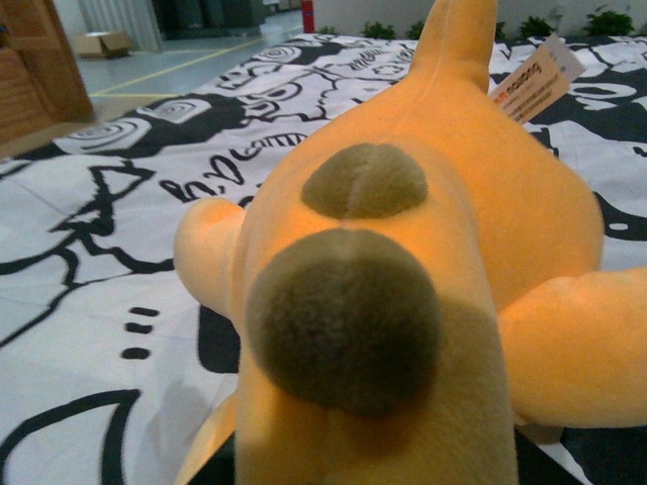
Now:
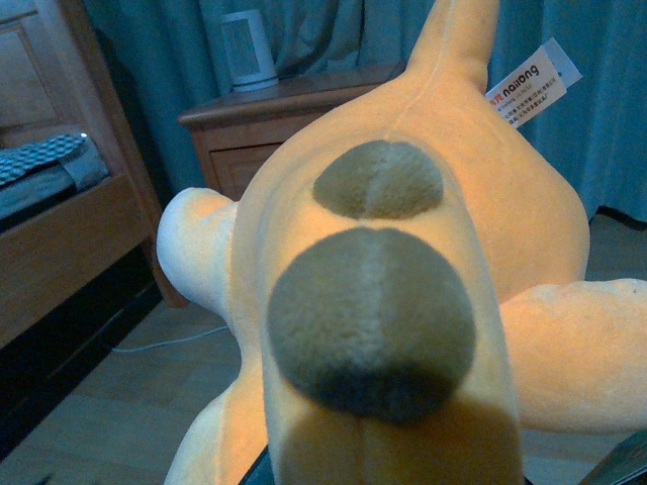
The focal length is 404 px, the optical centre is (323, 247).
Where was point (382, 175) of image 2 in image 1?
moved
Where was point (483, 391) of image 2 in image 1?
on the gripper
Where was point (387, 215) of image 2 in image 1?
moved
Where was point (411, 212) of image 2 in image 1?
moved
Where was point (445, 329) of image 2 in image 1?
on the gripper
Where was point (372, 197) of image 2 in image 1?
moved
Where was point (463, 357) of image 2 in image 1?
on the gripper
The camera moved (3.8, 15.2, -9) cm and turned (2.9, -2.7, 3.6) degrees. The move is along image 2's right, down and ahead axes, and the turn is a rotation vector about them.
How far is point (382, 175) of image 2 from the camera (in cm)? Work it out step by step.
Same point in image 1: it moved, so can't triangulate
Estimated depth ≈ 6.6 cm
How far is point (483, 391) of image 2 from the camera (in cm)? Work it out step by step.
Same point in image 1: it moves with the camera, so can't triangulate
Estimated depth ≈ 6.2 cm
